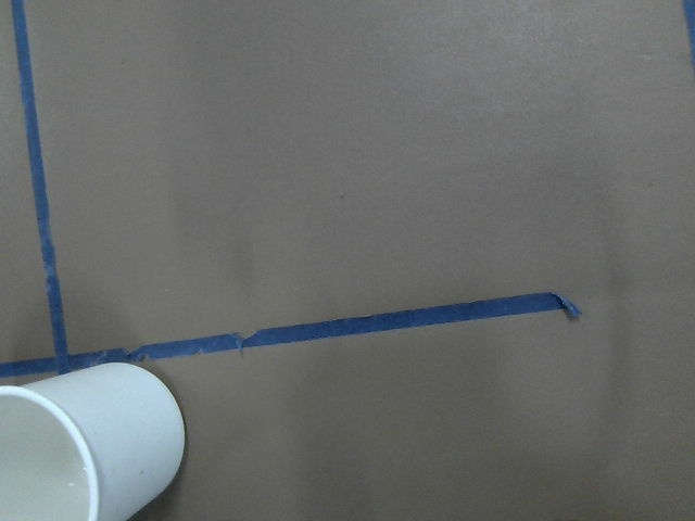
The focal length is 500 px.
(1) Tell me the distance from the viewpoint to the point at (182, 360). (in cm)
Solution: 31.2
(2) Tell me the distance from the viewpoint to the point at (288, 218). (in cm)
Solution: 29.9
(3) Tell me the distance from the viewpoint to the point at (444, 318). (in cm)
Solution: 27.9
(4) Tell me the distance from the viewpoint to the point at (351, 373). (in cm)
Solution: 29.0
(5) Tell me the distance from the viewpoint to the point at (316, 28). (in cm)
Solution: 29.6
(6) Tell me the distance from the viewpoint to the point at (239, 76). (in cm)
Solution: 30.6
